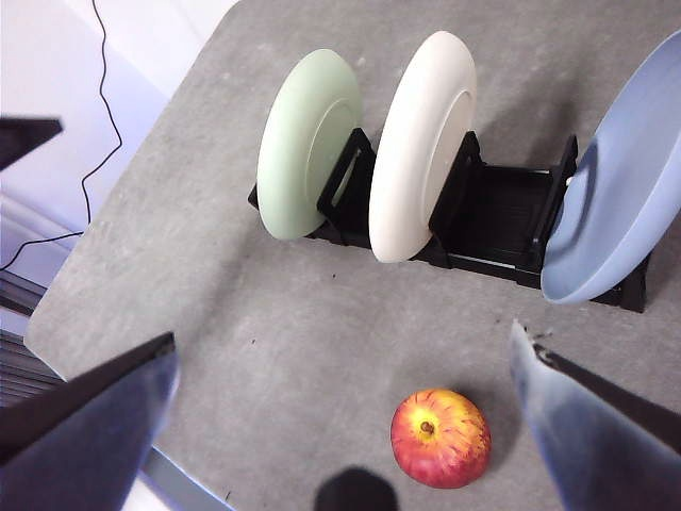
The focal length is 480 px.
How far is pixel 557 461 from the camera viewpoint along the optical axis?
10.6 centimetres

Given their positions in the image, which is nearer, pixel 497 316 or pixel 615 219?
pixel 615 219

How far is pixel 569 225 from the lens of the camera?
412mm

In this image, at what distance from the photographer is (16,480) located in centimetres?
7.0

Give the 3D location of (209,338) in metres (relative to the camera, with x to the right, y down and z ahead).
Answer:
(-0.172, 0.104, 0.592)

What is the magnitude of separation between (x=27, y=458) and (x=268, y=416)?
17.64 inches

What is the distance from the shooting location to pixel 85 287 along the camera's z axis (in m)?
0.773

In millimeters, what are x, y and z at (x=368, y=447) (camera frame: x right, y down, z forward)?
(18, 175, 434)

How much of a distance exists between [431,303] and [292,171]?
18.5 cm

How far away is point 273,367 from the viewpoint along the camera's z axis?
523 millimetres

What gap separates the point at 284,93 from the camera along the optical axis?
417 millimetres

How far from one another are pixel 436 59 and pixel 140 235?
1.922ft

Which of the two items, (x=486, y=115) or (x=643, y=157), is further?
(x=486, y=115)

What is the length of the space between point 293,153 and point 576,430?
365mm

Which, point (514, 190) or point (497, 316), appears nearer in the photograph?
point (497, 316)

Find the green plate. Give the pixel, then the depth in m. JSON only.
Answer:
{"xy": [310, 144], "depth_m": 0.446}

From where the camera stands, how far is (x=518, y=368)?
124 mm

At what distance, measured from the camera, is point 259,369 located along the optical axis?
531 mm
